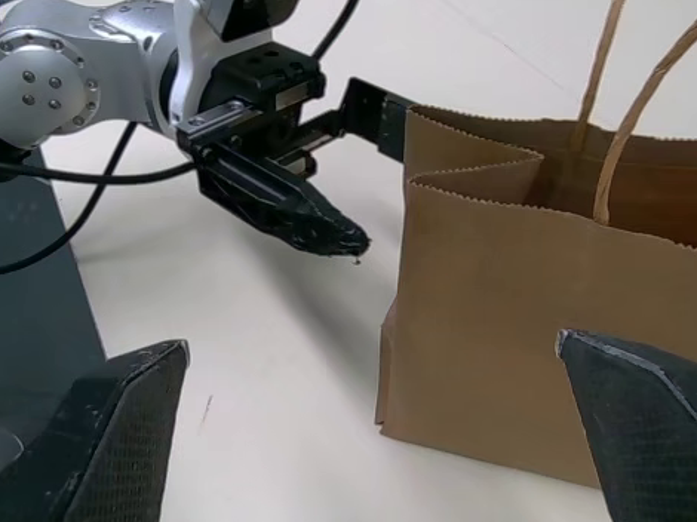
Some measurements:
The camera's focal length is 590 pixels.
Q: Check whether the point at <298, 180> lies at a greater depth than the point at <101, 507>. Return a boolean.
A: True
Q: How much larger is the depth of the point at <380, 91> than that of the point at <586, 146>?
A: The point at <380, 91> is 72 millimeters farther back.
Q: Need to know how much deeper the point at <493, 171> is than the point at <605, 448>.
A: 119 millimeters behind.
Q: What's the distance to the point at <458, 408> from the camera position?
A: Its depth is about 259 millimeters.
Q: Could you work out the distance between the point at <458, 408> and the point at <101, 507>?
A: ~214 millimeters
